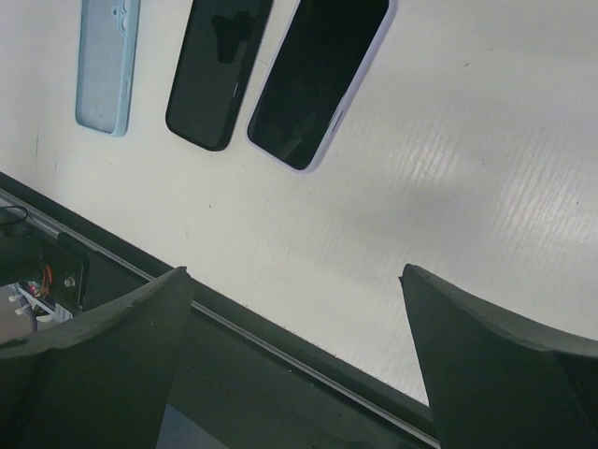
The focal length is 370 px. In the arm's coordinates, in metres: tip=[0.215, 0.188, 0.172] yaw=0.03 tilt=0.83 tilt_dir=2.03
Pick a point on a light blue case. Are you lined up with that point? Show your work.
Light blue case: at (108, 21)
Spot straight below the gripper: (382, 224)
Error right in the image ~ -0.293 m
Error up in the image ~ 0.204 m
Image right, in the arm's axes = (cos(yaw), sin(yaw)) = (cos(0.03), sin(0.03)) = (1.000, 0.030)
Image up, in the arm's axes = (-sin(yaw), cos(yaw)) = (-0.030, 1.000)
Move = error right * image right + error up * image up = -0.293 * (1.000, 0.030) + 0.204 * (-0.030, 1.000) = (-0.299, 0.195) m
Goal = tip + move = (0.215, 0.188) + (-0.299, 0.195) = (-0.084, 0.383) m
Distance to move = sqrt((-0.299)**2 + 0.195**2) = 0.357 m
Lined up (within 0.02 m)? 0.357 >= 0.02, so no
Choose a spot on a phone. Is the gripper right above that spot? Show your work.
Phone: at (225, 28)
Spot straight below the gripper: (382, 224)
Error right in the image ~ -0.139 m
Error up in the image ~ 0.168 m
Image right, in the arm's axes = (cos(yaw), sin(yaw)) = (cos(0.03), sin(0.03)) = (1.000, 0.030)
Image up, in the arm's axes = (-sin(yaw), cos(yaw)) = (-0.030, 1.000)
Move = error right * image right + error up * image up = -0.139 * (1.000, 0.030) + 0.168 * (-0.030, 1.000) = (-0.144, 0.164) m
Goal = tip + move = (0.215, 0.188) + (-0.144, 0.164) = (0.071, 0.352) m
Distance to move = sqrt((-0.144)**2 + 0.164**2) = 0.218 m
Lined up (within 0.02 m)? 0.218 >= 0.02, so no
